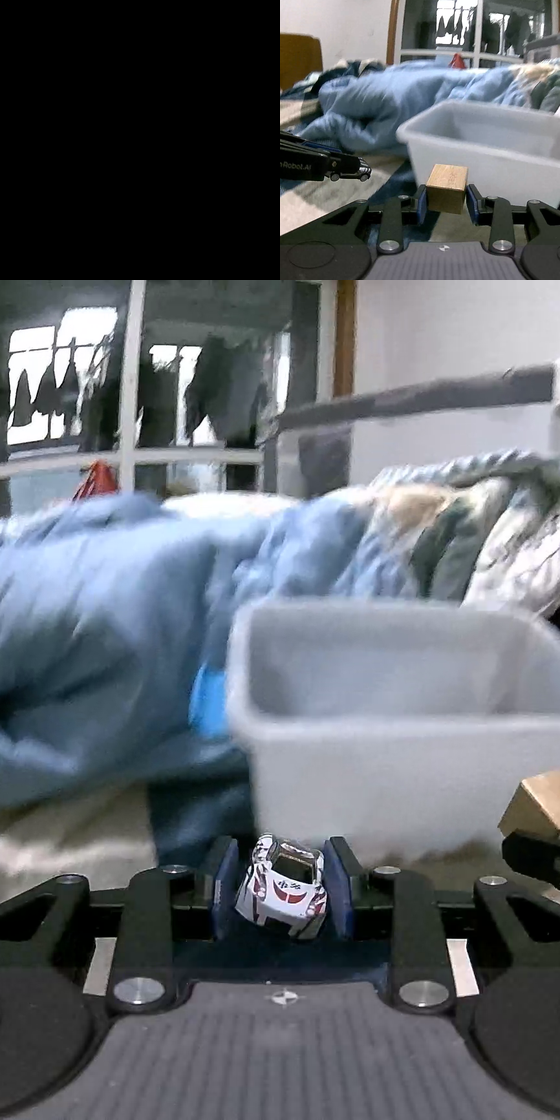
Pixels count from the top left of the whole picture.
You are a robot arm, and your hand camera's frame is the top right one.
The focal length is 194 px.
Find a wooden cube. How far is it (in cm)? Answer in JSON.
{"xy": [446, 188], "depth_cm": 12.4}
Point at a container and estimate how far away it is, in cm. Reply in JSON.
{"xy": [490, 171], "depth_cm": 24.0}
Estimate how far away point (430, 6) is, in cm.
208.1
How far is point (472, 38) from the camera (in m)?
2.256
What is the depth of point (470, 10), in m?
2.092
